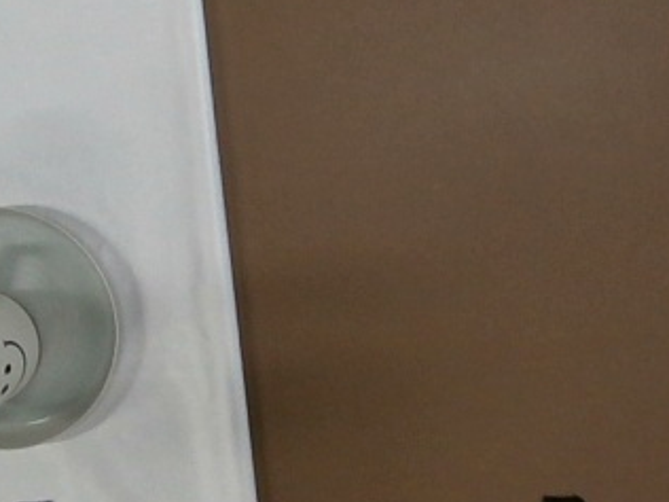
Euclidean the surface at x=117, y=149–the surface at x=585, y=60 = 13.6 inches
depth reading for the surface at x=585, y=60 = 22.5 inches
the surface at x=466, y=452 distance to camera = 24.3 inches
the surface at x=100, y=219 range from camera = 24.3 inches
